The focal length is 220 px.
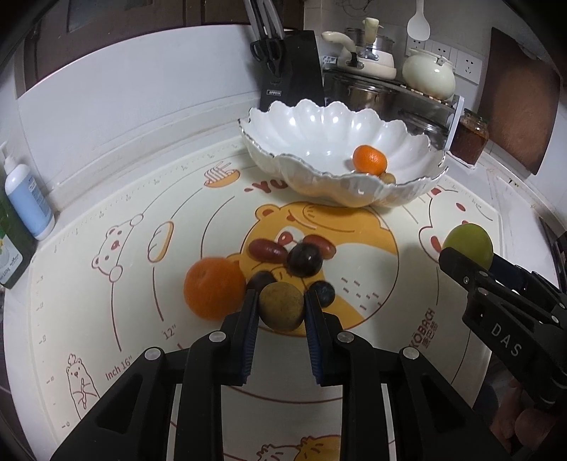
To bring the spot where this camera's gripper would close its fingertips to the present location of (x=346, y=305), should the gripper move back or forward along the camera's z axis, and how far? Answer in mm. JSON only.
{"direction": "forward", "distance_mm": 31}

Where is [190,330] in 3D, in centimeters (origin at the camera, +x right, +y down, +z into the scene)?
(-6.8, 6.7, 14.4)

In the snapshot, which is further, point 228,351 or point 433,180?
point 433,180

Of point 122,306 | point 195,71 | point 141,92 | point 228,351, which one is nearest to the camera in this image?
point 228,351

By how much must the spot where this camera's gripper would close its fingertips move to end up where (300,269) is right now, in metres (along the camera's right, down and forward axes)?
(0.016, -0.012, 0.039)

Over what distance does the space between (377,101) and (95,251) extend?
26.25 inches

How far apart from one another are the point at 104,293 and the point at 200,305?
124mm

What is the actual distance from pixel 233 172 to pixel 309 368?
25.5 cm

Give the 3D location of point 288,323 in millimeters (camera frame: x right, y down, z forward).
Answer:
(4, 43, 107)

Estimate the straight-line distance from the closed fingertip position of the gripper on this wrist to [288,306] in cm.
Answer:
2.5

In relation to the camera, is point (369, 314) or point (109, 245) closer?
point (369, 314)

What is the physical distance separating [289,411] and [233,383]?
0.263ft

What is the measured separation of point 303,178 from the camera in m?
0.18

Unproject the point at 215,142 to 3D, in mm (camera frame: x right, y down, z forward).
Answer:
(-121, -184, 364)

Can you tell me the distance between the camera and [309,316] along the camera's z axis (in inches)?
3.66

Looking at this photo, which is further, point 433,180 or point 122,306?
point 433,180

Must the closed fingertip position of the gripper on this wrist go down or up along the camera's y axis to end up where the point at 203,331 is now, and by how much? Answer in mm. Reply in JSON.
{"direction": "down", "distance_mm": 32}

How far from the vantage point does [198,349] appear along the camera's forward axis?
0.217 ft

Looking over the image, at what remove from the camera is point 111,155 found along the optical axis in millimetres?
287

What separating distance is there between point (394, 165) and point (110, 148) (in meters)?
0.50

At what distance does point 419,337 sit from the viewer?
0.14m

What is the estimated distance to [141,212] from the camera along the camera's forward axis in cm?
23.2

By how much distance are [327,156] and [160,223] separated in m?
0.25

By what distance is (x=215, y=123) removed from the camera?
1.377ft

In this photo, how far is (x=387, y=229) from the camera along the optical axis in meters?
0.22

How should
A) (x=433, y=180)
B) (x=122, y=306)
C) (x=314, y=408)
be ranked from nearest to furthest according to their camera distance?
1. (x=314, y=408)
2. (x=122, y=306)
3. (x=433, y=180)

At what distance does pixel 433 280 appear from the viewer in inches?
6.85
